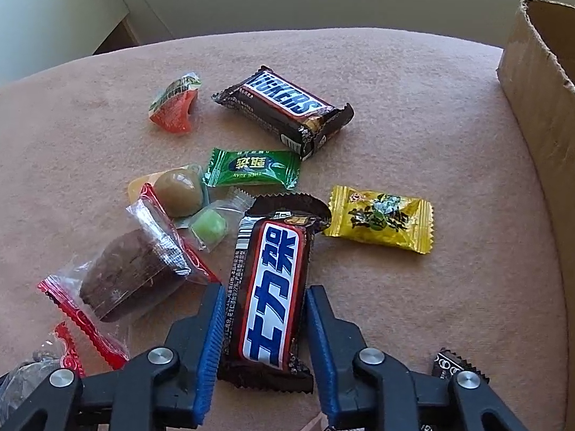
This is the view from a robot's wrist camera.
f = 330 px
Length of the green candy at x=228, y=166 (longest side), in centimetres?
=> 4.6 cm.
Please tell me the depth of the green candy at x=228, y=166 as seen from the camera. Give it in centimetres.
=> 16.5 cm.
